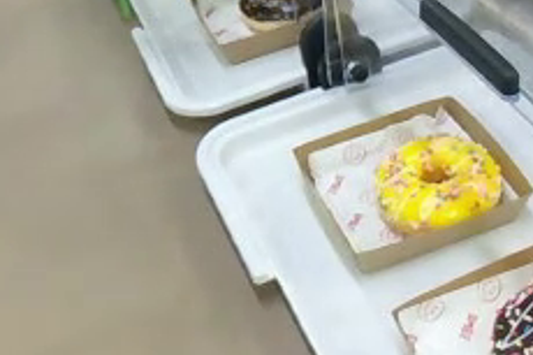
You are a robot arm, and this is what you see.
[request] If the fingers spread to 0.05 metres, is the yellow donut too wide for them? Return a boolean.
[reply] True
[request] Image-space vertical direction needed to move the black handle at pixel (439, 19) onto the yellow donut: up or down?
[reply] Down.
